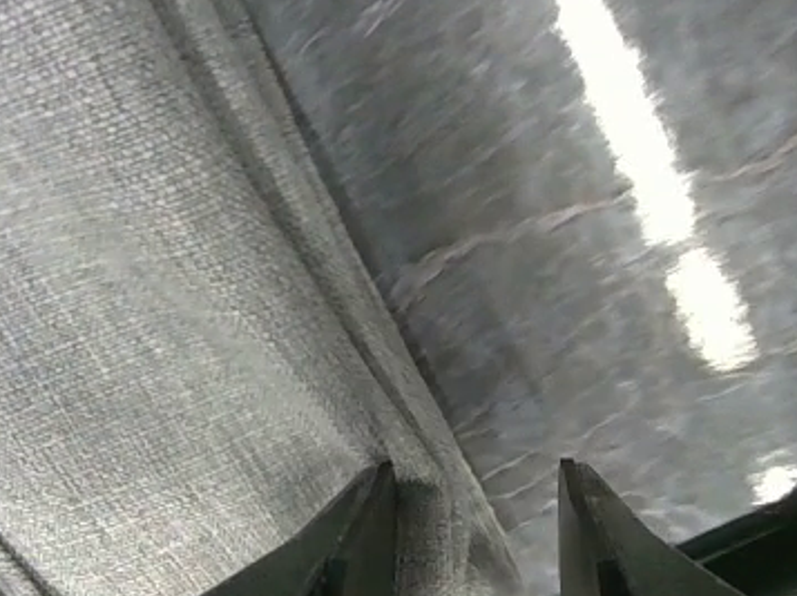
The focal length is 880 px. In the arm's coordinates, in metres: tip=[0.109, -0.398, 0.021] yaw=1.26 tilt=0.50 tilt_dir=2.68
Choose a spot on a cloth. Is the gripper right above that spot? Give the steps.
Cloth: at (81, 351)
Going straight down, the gripper lands at: (469, 459)
Offset right in the picture ≈ -0.064 m
Offset up in the picture ≈ 0.025 m
Picture right, in the arm's axes = (cos(yaw), sin(yaw)) = (cos(1.26), sin(1.26)) = (0.306, 0.952)
Picture up, in the arm's axes = (-sin(yaw), cos(yaw)) = (-0.952, 0.306)
Move = offset right * picture right + offset up * picture up = -0.064 * (0.306, 0.952) + 0.025 * (-0.952, 0.306) = (-0.043, -0.053) m
Target = tip + move = (0.109, -0.398) + (-0.043, -0.053) = (0.066, -0.451) m
Distance to move = sqrt((-0.043)^2 + (-0.053)^2) = 0.068 m
Lined up (within 0.02 m)? 0.068 >= 0.02, so no
